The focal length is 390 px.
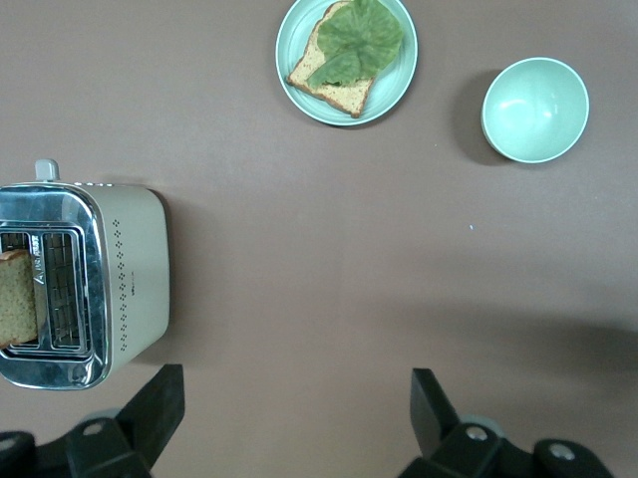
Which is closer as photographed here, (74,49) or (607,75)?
(607,75)

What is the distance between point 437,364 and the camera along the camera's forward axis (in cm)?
60.9

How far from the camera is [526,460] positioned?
0.332ft

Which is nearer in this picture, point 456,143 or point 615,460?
point 456,143

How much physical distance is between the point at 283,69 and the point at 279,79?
2.2 cm

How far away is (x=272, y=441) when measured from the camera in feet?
2.127

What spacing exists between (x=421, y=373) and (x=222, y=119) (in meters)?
0.534

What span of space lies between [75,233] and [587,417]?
774 mm

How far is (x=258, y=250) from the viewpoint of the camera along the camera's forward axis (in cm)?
60.6

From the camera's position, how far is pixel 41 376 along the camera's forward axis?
0.477 m

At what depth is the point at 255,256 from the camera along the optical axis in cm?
60.8

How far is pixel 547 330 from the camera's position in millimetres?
589

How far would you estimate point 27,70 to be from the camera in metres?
0.594

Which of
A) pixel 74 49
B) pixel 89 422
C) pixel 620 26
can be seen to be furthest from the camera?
pixel 74 49

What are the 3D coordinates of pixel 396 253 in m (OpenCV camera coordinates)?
(0.113, 0.015, 0.591)

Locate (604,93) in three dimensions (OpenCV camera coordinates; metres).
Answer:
(0.397, -0.212, 0.539)

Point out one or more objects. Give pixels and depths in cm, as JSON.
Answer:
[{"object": "toaster", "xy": [120, 290], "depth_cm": 47.5}]

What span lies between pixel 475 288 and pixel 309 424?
34.9 centimetres
